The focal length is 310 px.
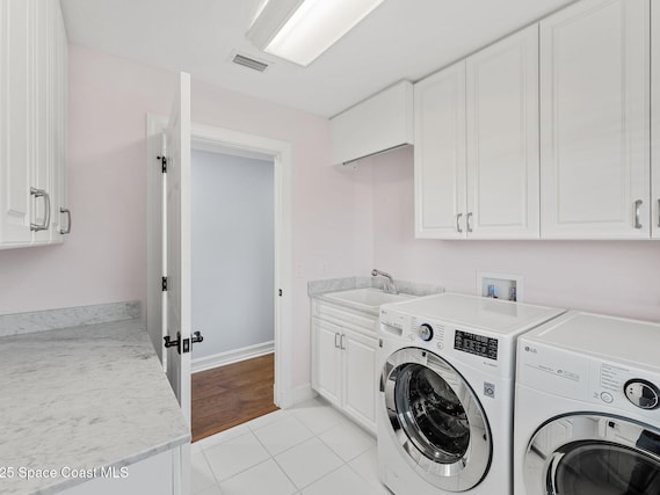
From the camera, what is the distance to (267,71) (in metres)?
2.00

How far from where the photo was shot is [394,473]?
1595 millimetres

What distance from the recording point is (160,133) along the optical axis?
1.97 meters

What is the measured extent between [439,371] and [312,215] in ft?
5.30

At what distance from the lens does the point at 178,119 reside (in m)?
1.32

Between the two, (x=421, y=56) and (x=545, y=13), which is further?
(x=421, y=56)

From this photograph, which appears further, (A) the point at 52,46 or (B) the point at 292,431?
(B) the point at 292,431

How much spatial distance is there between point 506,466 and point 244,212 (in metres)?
3.10

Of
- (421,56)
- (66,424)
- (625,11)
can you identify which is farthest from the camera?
(421,56)

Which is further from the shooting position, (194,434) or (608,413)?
(194,434)

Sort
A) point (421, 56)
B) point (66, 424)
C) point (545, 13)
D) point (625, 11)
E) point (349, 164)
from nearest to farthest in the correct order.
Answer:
point (66, 424), point (625, 11), point (545, 13), point (421, 56), point (349, 164)

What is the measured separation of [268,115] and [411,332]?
1885 mm

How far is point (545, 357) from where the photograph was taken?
105 cm

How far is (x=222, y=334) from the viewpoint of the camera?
11.1 ft

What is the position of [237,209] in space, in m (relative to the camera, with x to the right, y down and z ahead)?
(-1.00, -0.42, 3.47)

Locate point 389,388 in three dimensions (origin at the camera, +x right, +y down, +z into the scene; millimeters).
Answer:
(304, 722, 1594)

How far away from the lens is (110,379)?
1056 millimetres

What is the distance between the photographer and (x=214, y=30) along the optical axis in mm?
1625

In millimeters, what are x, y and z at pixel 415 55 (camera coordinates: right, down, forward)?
(493, -1101, 1779)

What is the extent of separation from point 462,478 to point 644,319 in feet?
3.59

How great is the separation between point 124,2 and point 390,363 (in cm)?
210

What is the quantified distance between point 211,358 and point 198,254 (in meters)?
1.08

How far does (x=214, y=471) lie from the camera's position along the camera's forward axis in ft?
6.00
